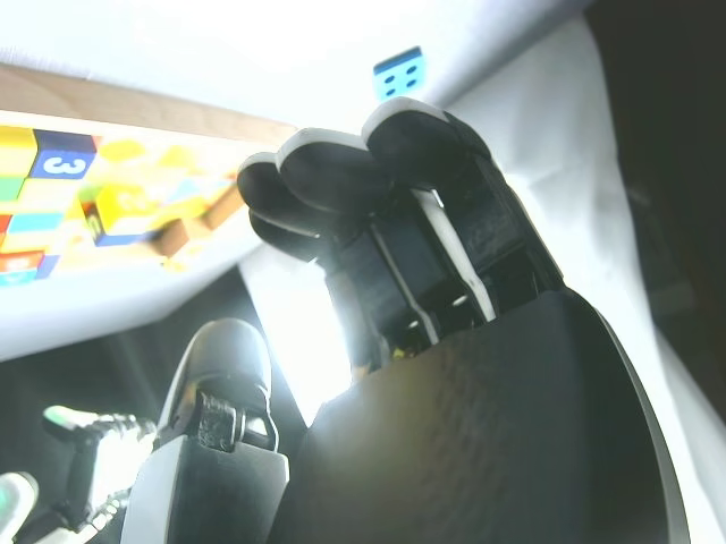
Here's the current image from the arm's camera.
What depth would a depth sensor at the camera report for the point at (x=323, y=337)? ~29.3 in
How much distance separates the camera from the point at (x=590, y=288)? ~21.0 in
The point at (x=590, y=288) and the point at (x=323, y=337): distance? ~18.8 in
